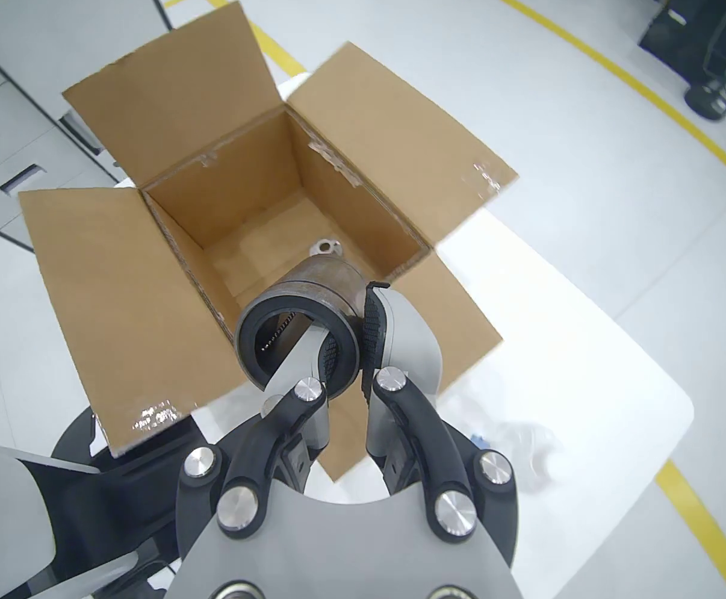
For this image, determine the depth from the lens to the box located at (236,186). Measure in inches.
18.0 in.
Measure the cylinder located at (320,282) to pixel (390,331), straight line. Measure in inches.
1.5 in.
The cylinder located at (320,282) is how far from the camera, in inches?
4.9 in.
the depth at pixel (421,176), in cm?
33.5 cm.
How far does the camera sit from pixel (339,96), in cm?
37.8 cm.
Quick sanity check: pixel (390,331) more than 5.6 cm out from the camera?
Yes.
